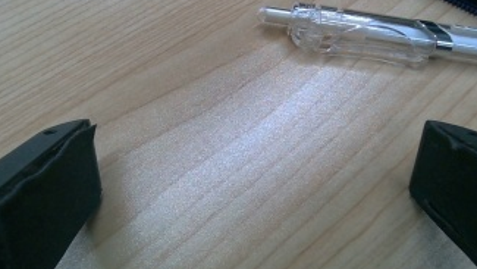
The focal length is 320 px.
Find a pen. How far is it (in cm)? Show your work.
Pixel: (399, 33)
Endpoints: (400, 63), (406, 19)
Apparent span = √((406 − 400)² + (63 − 19)²) = 44 px
True span ≈ 1.5 cm
Depth = focal length × true span ÷ apparent span = 320 × 1.5 ÷ 44 = 10.9 cm
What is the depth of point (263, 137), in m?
0.104
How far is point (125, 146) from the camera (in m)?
0.102
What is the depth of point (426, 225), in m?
0.094
